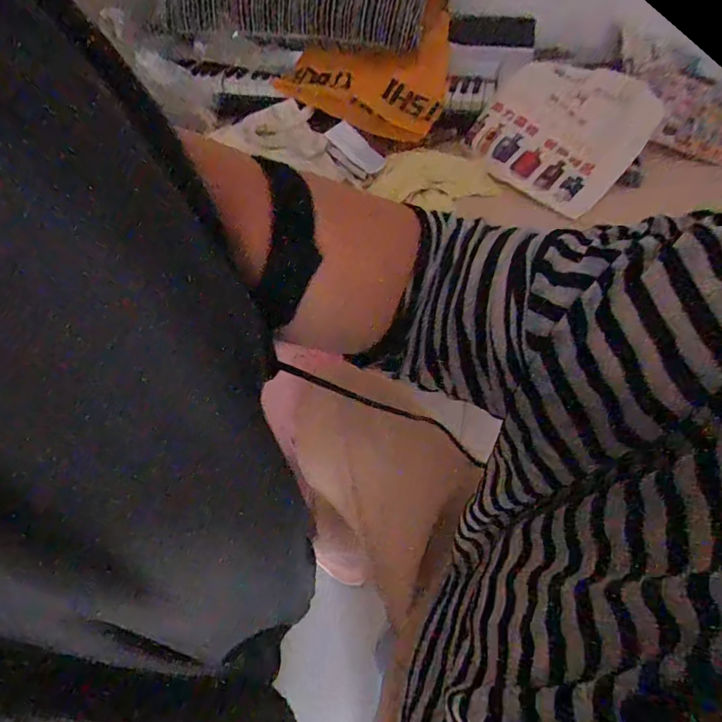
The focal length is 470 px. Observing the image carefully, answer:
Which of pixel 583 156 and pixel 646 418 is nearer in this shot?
pixel 646 418

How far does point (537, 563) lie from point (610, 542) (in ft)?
0.153

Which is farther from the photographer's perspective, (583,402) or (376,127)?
(376,127)

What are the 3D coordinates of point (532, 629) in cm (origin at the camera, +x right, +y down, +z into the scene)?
(8.2, 12.9, 22.7)

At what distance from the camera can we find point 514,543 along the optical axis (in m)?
0.263

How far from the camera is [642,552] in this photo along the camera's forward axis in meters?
0.196

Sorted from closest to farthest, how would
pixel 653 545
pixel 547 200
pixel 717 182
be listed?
pixel 653 545
pixel 547 200
pixel 717 182

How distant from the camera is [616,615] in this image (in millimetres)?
196

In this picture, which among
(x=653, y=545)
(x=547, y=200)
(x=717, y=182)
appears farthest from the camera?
(x=717, y=182)

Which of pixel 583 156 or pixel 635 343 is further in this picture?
pixel 583 156

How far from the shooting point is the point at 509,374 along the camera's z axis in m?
0.239

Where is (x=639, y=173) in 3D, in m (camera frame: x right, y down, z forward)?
(0.560, -0.376, 0.953)

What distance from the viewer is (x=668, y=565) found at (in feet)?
0.617

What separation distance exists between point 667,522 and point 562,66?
3.942 ft

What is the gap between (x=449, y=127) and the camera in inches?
40.17

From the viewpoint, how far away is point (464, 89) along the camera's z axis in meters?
1.072

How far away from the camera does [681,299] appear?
0.190 meters

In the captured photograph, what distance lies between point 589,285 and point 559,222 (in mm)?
854

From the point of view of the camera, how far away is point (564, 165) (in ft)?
3.071

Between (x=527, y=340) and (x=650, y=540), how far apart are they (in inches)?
3.83

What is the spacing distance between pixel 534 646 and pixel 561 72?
1213 millimetres

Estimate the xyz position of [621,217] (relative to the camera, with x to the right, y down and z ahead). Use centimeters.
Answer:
(55.0, -30.2, 100.1)

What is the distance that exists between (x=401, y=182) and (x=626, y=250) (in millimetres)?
821
